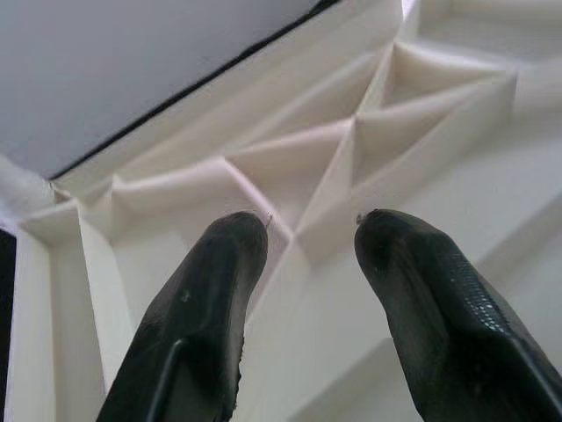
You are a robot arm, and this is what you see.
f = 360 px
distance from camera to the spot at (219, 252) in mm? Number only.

71

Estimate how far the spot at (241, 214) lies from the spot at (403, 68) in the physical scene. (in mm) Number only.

210

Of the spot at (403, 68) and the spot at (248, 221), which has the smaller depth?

spot at (248, 221)

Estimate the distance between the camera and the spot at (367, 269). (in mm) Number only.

96

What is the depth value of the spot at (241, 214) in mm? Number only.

95

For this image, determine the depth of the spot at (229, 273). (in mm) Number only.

67

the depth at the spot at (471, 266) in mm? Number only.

64

